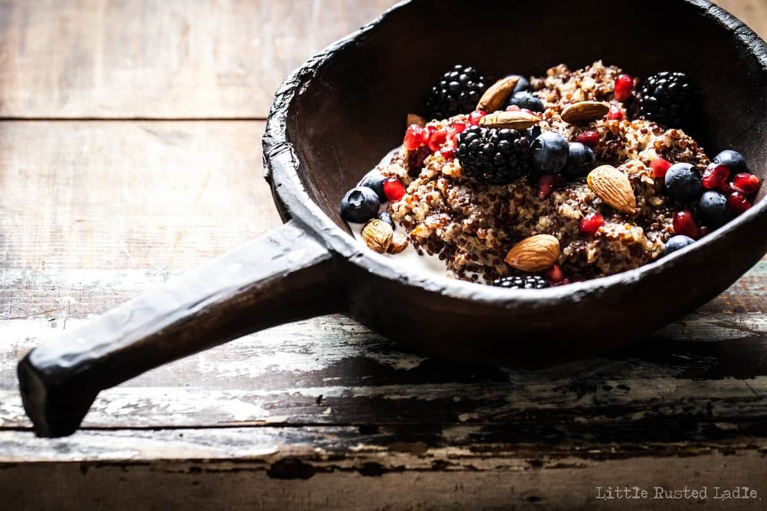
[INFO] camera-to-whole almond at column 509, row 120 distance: 46.2 centimetres
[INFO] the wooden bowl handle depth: 42.2 centimetres
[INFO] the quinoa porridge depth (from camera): 47.0 centimetres
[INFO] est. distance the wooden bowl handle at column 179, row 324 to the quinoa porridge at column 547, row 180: 14.1 centimetres
